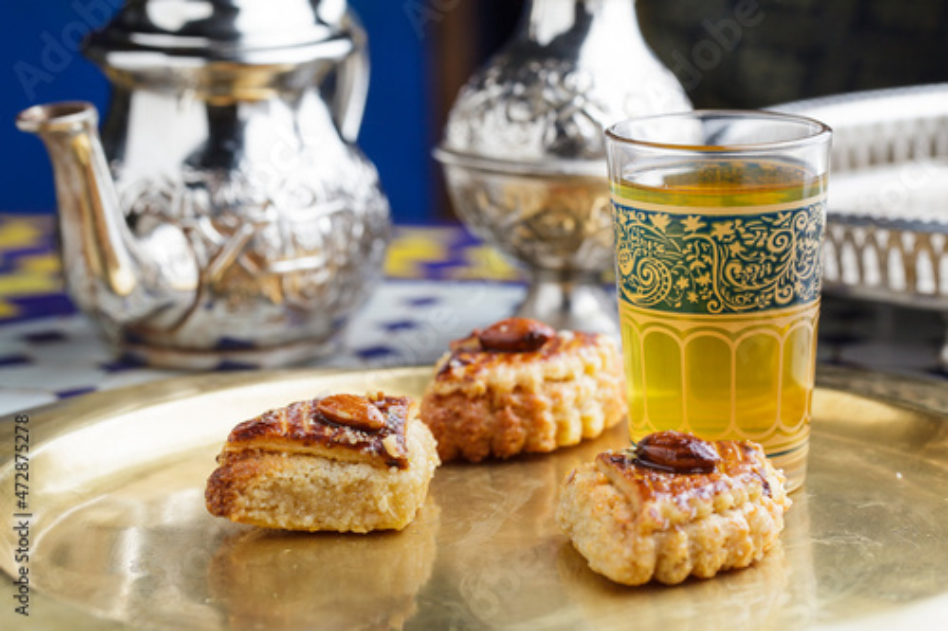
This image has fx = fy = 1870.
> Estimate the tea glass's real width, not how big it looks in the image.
52mm
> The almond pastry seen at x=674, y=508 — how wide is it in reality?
36mm
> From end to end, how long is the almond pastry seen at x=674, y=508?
56mm
